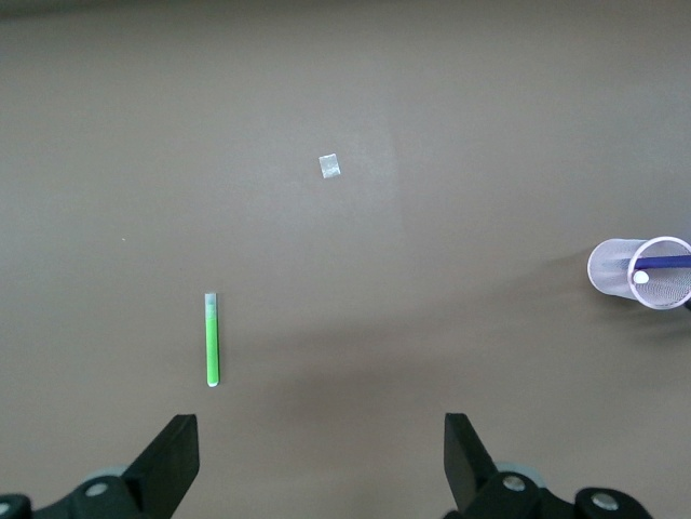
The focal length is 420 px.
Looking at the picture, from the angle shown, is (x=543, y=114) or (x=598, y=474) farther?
(x=598, y=474)

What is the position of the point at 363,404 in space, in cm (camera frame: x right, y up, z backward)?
(2.1, -20.2, -60.1)

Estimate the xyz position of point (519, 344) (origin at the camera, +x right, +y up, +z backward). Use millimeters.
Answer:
(246, -115, -601)

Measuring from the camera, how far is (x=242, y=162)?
0.573m

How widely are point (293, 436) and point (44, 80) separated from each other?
1.954 feet

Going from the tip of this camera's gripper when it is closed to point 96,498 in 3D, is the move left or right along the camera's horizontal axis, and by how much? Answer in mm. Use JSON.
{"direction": "left", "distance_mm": 50}

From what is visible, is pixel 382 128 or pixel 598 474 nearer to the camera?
pixel 382 128

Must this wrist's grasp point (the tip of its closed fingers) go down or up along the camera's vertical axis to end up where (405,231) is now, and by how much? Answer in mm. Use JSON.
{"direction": "up", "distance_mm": 107}

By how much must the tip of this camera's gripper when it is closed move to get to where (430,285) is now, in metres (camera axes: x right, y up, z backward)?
(0.125, 0.032, -0.428)

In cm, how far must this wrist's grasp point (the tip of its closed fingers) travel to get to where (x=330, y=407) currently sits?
45.9

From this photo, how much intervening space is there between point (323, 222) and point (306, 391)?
0.243m

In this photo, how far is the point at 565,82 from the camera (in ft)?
1.887

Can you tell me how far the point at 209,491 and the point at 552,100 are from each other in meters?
0.741

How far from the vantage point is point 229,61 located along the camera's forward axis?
0.562 meters

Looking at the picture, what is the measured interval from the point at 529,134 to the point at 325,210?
303 mm

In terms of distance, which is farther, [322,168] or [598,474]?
[598,474]

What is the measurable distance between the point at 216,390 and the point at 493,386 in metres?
0.399

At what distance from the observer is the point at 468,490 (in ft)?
0.396

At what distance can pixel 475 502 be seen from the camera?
0.326ft

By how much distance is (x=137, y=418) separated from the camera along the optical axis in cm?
59.5

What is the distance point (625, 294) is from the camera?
538 millimetres

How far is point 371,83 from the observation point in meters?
0.569

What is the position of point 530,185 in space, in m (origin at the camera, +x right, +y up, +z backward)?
(0.255, 0.110, -0.585)

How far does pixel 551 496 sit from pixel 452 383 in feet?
1.702

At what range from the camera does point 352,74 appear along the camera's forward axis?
0.567m
